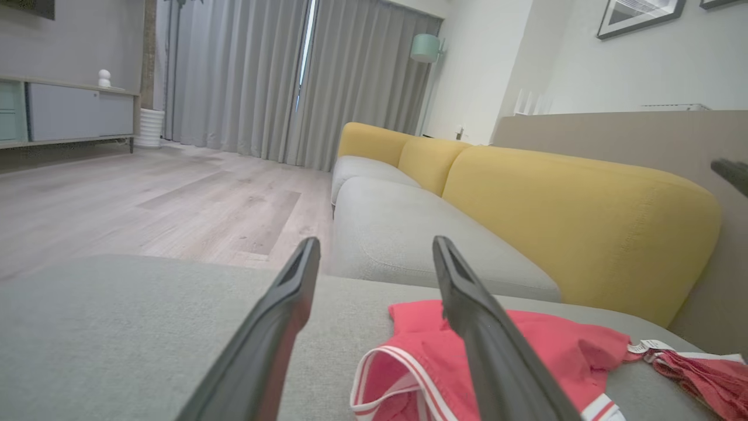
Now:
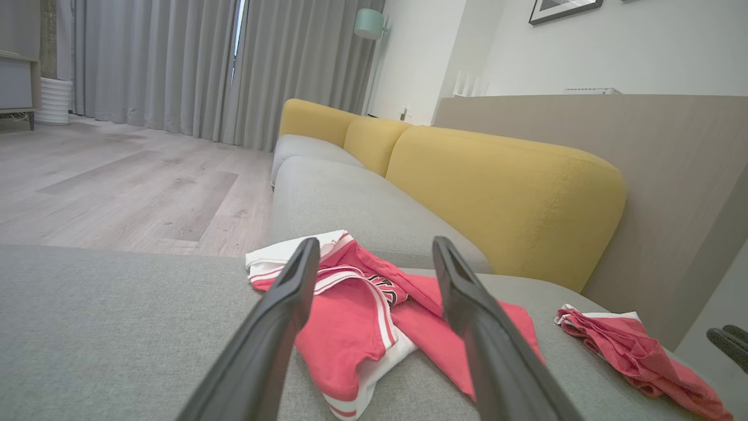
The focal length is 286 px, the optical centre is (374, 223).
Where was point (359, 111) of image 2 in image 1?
[413, 132]
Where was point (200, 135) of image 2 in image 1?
[267, 157]
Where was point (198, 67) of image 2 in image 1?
[268, 96]
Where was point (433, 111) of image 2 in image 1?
[492, 131]
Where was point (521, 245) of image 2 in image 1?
[598, 274]
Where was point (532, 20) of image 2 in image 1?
[600, 34]
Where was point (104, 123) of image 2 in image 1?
[188, 147]
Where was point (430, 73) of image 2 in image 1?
[488, 93]
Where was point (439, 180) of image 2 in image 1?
[502, 201]
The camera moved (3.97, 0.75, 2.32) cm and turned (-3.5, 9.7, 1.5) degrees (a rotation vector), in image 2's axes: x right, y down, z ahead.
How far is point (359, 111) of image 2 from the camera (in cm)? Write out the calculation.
In image 1: (413, 132)
Lens distortion: small
Corrected for the turn = (413, 132) rotated by (3.5, -9.7, -1.5) degrees = (362, 113)
Shift in x = 362 − 359 = 3 px, too small to triangulate
Estimated depth ≈ 356.1 cm
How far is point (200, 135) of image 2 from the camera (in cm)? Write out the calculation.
In image 1: (267, 157)
Lens distortion: small
Corrected for the turn = (267, 157) rotated by (3.5, -9.7, -1.5) degrees = (203, 136)
Shift in x = 203 − 200 = 3 px, too small to triangulate
Estimated depth ≈ 313.4 cm
